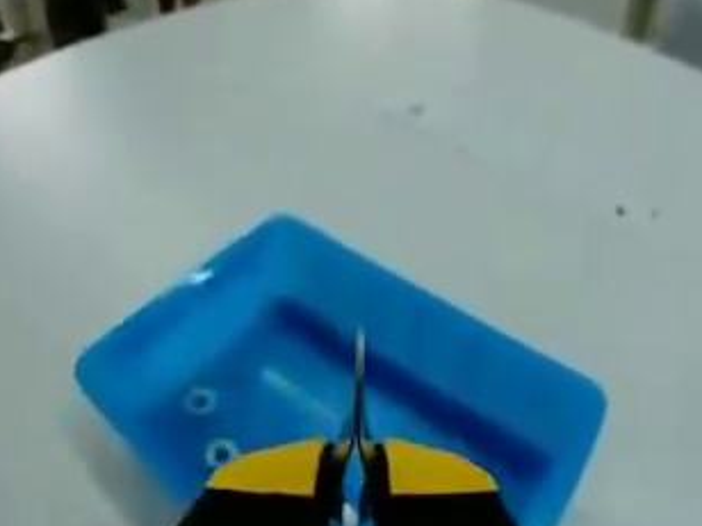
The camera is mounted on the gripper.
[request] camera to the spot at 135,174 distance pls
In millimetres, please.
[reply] roughly 335 mm
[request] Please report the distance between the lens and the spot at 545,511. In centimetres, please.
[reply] roughly 13.8 cm
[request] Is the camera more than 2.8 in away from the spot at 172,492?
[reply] yep
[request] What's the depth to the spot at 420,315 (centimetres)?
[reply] roughly 20.0 cm
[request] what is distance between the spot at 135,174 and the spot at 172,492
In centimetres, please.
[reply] roughly 24.3 cm
